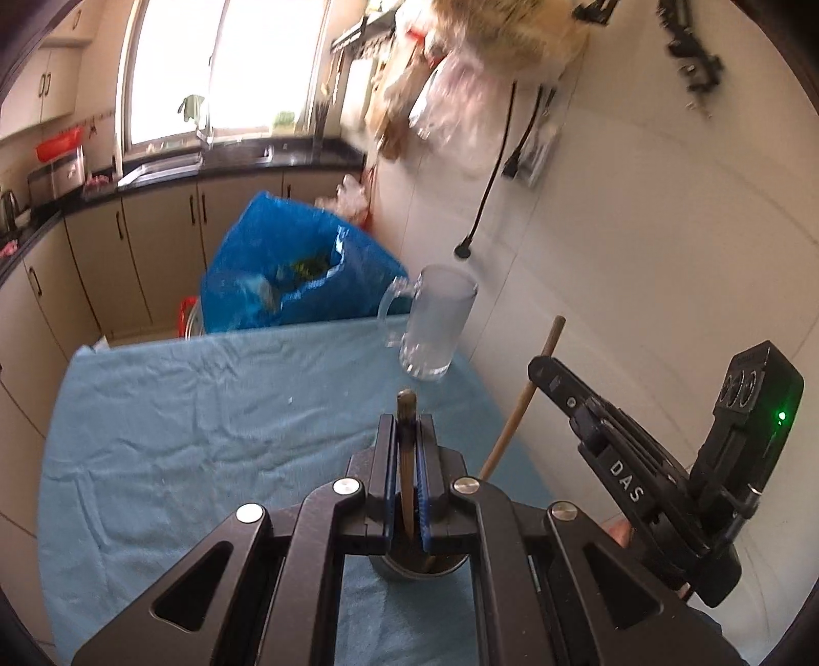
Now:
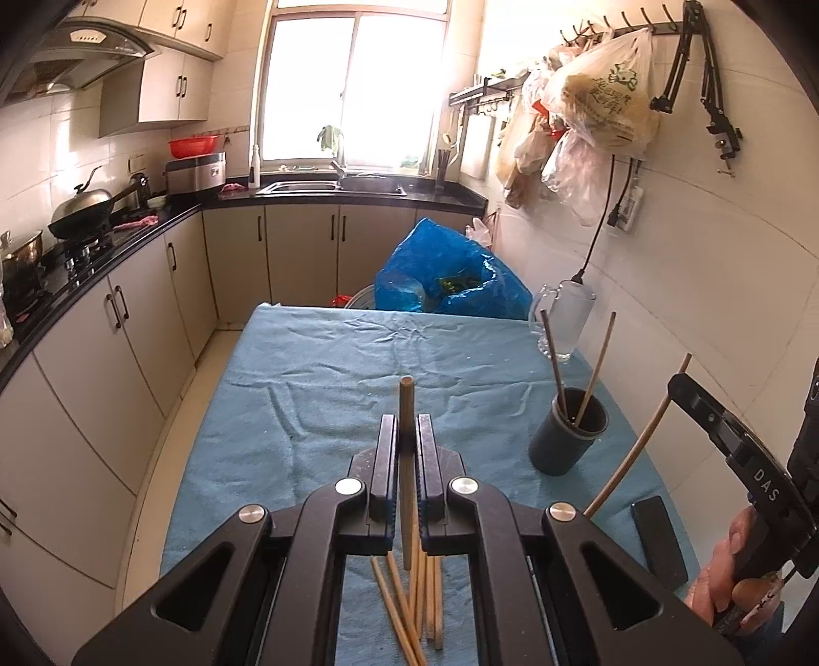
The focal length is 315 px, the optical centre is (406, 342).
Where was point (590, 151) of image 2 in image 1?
[480, 80]
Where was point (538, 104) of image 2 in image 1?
[413, 30]
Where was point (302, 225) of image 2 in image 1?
[161, 213]
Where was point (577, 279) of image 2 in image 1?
[462, 251]
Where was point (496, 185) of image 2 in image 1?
[370, 135]
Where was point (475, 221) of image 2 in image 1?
[346, 180]
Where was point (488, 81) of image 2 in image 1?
[366, 18]
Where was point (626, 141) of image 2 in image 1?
[531, 60]
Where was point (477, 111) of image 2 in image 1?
[361, 56]
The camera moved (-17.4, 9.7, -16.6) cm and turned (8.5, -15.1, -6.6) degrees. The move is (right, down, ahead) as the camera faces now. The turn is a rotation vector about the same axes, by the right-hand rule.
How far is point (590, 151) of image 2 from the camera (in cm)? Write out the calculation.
In image 1: (480, 80)
Lens distortion: too large to triangulate
Depth by eye ≈ 59.3 cm
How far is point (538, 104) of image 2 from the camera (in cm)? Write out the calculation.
In image 1: (413, 30)
Lens distortion: too large to triangulate
Depth by eye ≈ 66.1 cm
